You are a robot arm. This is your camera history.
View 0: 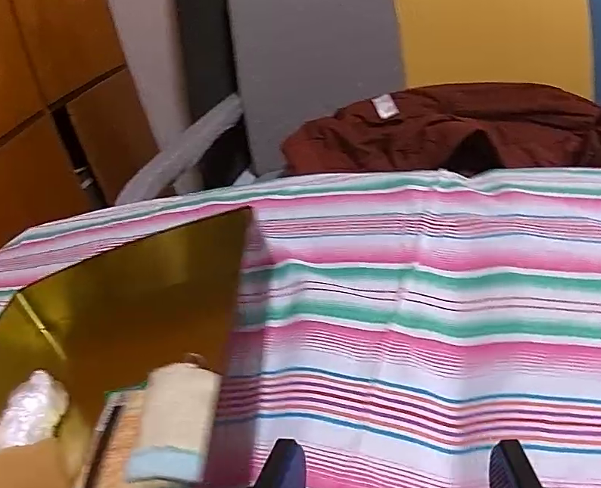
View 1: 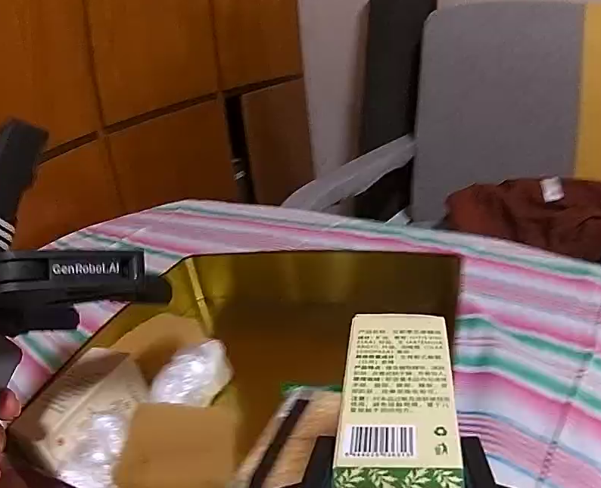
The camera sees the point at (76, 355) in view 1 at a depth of 333 mm.
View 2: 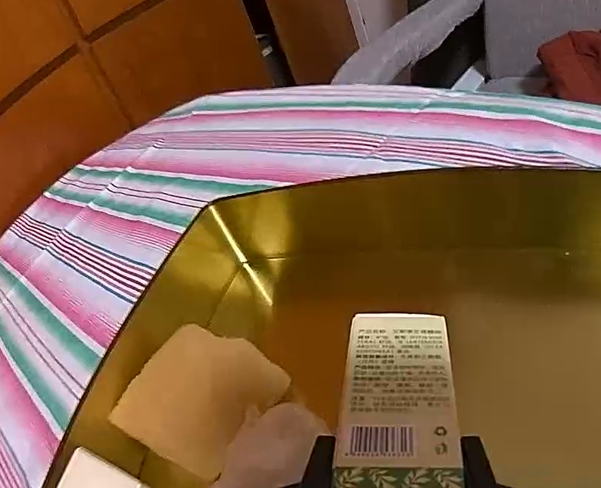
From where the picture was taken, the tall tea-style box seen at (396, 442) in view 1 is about 99 mm away.
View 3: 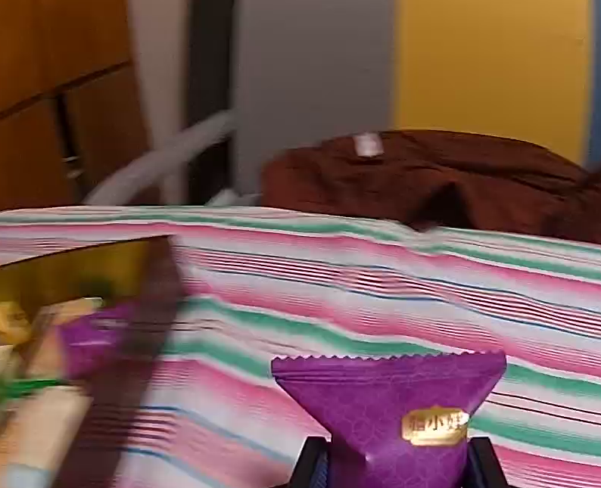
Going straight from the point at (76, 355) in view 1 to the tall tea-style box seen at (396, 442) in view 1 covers 311 mm.
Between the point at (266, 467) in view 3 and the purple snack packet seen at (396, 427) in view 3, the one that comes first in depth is the purple snack packet seen at (396, 427) in view 3.
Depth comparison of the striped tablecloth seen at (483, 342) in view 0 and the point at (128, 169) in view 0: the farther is the point at (128, 169) in view 0.
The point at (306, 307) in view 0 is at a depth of 310 mm.
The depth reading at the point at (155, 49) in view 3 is 1372 mm.
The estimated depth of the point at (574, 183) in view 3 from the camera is 732 mm.
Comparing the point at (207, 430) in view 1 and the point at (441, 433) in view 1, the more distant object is the point at (207, 430) in view 1.
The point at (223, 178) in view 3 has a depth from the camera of 1164 mm.
